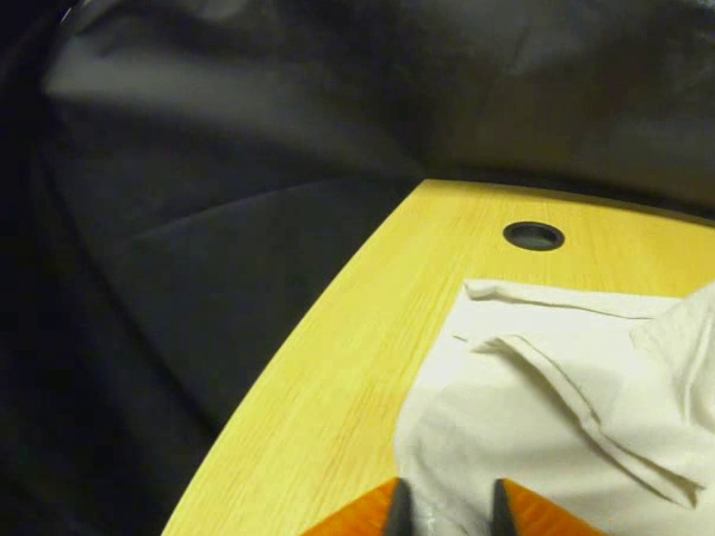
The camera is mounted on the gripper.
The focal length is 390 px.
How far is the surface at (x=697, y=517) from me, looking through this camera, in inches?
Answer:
It's 2.7 inches away.
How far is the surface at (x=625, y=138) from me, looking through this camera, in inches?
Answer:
It's 11.5 inches away.
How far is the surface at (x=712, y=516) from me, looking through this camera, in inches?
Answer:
It's 2.6 inches away.
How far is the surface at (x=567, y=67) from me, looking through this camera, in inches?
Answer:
It's 10.5 inches away.
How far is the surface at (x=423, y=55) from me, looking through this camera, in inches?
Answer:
It's 12.2 inches away.
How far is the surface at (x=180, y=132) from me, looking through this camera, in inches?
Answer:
It's 15.0 inches away.
